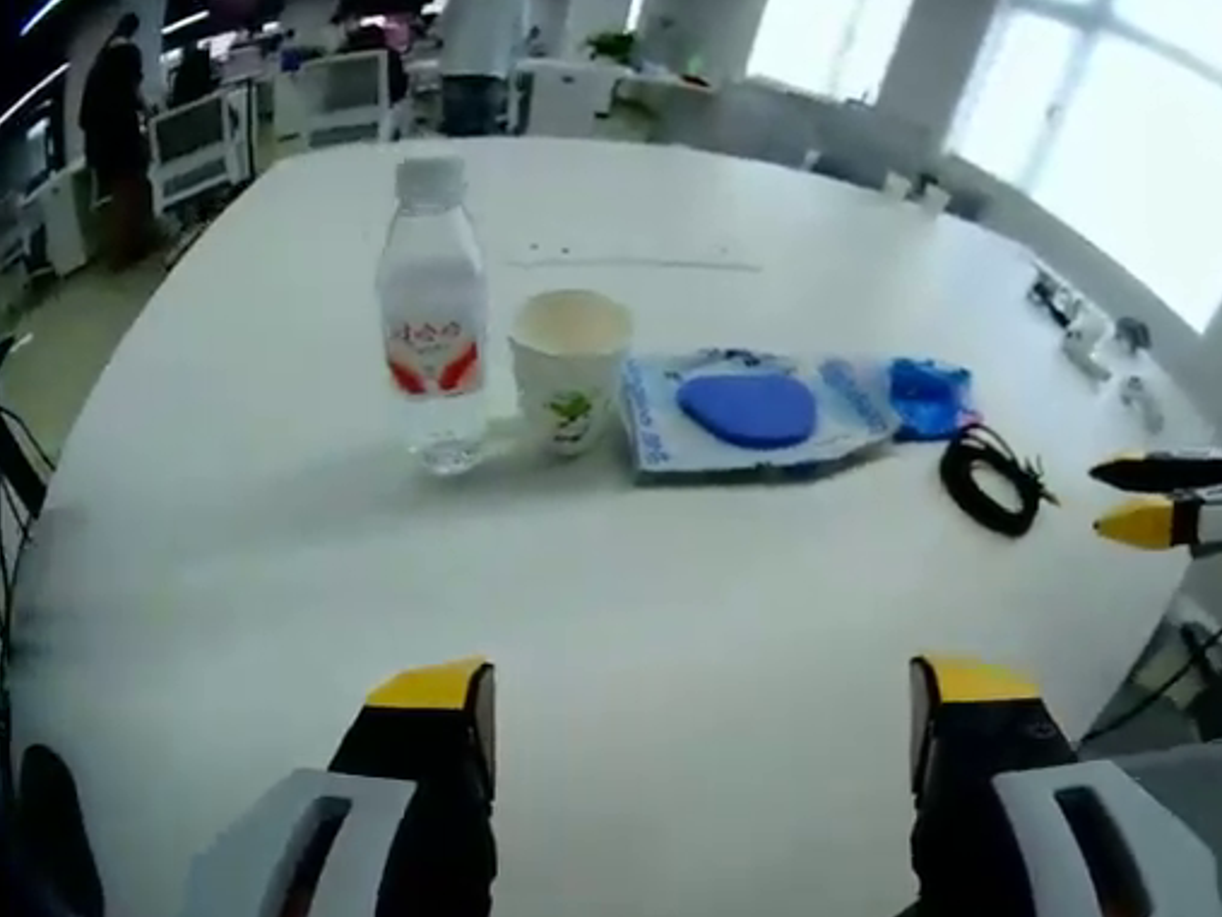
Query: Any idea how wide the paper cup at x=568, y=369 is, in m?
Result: Probably around 0.058 metres.
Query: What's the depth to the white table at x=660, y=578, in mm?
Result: The camera is 262 millimetres from the white table at x=660, y=578.
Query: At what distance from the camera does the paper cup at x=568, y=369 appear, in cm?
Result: It's 25.1 centimetres away.
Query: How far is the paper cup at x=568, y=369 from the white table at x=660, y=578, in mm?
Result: It's about 118 millimetres.
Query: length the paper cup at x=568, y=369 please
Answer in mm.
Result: 93 millimetres end to end.
